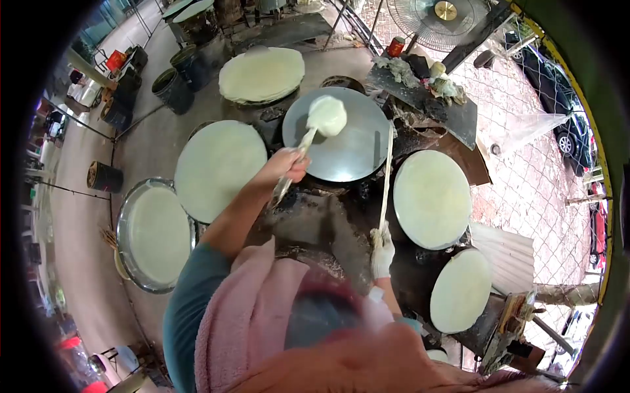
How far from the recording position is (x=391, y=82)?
0.73m

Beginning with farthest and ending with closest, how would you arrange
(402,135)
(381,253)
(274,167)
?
(402,135) → (381,253) → (274,167)

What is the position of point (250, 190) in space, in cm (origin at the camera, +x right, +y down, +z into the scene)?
(-15.4, -3.7, 37.1)

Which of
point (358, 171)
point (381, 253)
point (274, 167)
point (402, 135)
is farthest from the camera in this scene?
point (402, 135)

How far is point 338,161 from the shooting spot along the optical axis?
66.4 cm

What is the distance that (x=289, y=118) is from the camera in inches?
25.44

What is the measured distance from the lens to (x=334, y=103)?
47.0 centimetres

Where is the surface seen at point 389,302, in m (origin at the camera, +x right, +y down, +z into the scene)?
(0.164, 0.257, 0.498)

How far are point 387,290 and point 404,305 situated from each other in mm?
565

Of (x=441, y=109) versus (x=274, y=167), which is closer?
(x=274, y=167)

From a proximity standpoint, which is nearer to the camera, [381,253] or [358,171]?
[381,253]

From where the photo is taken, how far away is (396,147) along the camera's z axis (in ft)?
3.31

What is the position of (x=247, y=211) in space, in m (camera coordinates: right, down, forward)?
(-0.166, 0.004, 0.383)

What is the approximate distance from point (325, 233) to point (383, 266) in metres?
0.86

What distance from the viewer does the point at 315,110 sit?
1.527 ft

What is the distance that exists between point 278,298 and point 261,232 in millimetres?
1229

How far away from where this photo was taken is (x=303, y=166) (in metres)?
0.41

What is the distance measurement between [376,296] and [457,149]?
5.277ft

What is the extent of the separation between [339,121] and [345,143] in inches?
7.05

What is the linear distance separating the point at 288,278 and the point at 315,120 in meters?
0.37

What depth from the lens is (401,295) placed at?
952mm

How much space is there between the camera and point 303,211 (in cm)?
138.5

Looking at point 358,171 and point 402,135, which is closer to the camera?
point 358,171
